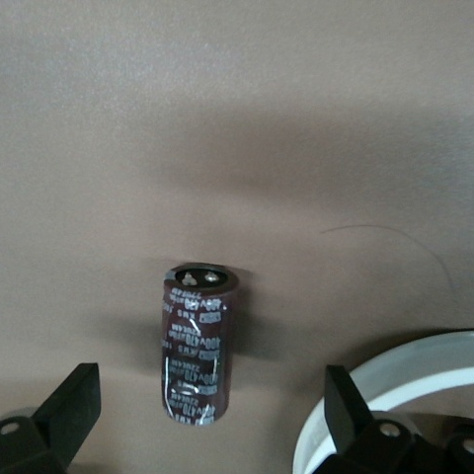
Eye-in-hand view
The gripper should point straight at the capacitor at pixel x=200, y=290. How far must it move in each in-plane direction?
The move is 0.1 in to the left and 1.8 in up.
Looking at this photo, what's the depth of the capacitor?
5.6 in, roughly.
